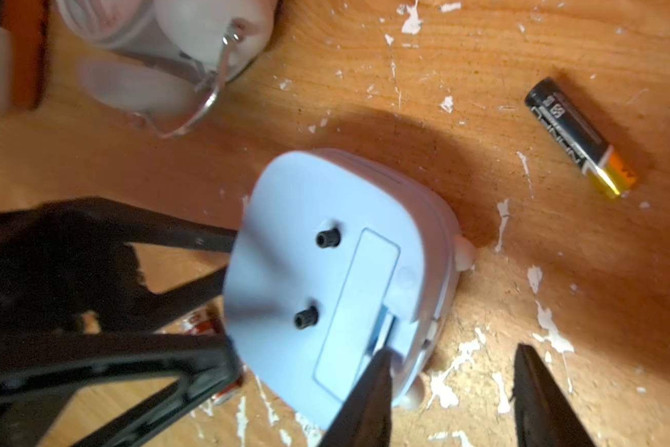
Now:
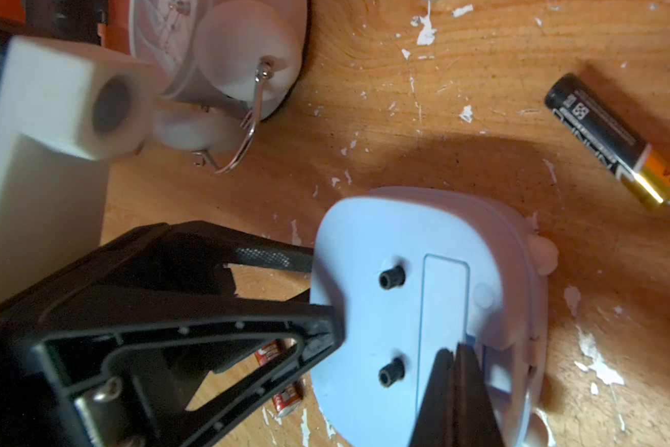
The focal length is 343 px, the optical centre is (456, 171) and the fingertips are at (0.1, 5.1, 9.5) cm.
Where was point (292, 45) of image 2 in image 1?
[266, 12]
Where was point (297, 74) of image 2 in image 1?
[266, 43]
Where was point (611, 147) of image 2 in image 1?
[580, 145]
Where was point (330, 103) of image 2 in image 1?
[299, 78]
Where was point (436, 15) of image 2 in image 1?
[423, 7]
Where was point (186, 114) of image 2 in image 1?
[123, 68]
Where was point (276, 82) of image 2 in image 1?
[245, 48]
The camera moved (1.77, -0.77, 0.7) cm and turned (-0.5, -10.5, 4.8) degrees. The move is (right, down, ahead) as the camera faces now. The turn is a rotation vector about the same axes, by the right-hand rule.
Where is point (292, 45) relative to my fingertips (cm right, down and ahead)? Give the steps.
Match in image 1: (266, 12)
Lens distortion: small
Corrected for the turn = (266, 12) rotated by (0.5, 10.5, -4.8) degrees = (329, 34)
Shift in x = 329 - 292 = 37 px
Pixels from centre = 329 - 456 = -127 px
Depth = (focal length × move right - pixels from centre × move ahead) / shift = (343 × 1.77 - (-127) × 0.7) / 37 = (607.11 - (-88.9)) / 37 = 696.01 / 37 = 18.8 cm
Right of the camera ≈ -9.0 cm
Down from the camera ≈ -6.4 cm
Offset = (right, down, depth) - fingertips = (-9.0, -6.4, 18.8) - (0.1, 5.1, 9.5) = (-9.1, -11.5, 9.3) cm
Between the fingers? no
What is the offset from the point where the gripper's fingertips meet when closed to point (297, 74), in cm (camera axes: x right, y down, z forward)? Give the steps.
Match in image 1: (266, 43)
Lens distortion: small
Corrected for the turn = (266, 43) rotated by (0.5, 10.5, -4.8) degrees = (332, 63)
Shift in x = 332 - 297 = 35 px
Pixels from centre = 332 - 456 = -124 px
Depth = (focal length × move right - pixels from centre × move ahead) / shift = (343 × 1.77 - (-124) × 0.7) / 35 = (607.11 - (-86.8)) / 35 = 693.91 / 35 = 19.8 cm
Right of the camera ≈ -9.2 cm
Down from the camera ≈ -5.2 cm
Offset = (right, down, depth) - fingertips = (-9.2, -5.2, 19.8) - (0.1, 5.1, 9.5) = (-9.3, -10.3, 10.3) cm
Between the fingers? no
